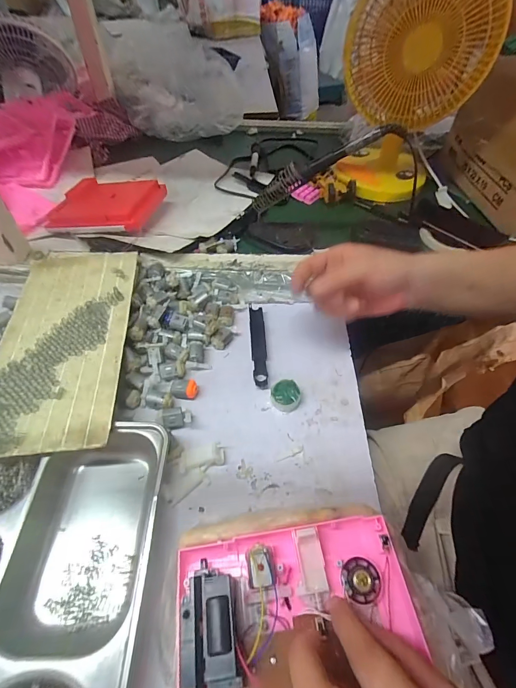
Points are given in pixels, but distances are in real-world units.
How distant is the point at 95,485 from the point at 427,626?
11.58 inches

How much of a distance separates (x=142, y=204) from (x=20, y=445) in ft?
1.33

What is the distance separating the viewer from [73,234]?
1.735 ft

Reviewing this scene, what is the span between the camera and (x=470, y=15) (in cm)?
44.9

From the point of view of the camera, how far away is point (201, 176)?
69.0 cm

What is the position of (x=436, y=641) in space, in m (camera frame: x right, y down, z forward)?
(0.123, 0.204, 0.228)

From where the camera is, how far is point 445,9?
445 mm

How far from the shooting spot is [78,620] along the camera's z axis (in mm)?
253

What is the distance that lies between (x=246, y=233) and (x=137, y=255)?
182 millimetres

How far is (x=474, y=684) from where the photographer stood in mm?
301

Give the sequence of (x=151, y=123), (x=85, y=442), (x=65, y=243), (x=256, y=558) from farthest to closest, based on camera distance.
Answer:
1. (x=151, y=123)
2. (x=65, y=243)
3. (x=85, y=442)
4. (x=256, y=558)

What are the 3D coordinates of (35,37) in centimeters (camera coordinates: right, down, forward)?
(-48.2, -66.2, 71.9)

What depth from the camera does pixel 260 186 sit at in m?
0.64

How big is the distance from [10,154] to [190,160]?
33.3cm

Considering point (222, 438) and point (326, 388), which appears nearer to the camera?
point (222, 438)

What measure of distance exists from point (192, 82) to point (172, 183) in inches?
14.19

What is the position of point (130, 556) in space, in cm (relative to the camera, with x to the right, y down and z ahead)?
(-11.0, 18.2, 28.5)

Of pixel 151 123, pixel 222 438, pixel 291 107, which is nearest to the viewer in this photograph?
pixel 222 438

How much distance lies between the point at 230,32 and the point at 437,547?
181.8cm

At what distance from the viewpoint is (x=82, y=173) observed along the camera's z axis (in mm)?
679

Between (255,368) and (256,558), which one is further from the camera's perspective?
(255,368)

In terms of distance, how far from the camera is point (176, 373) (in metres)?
0.38

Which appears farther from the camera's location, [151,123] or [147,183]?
[151,123]
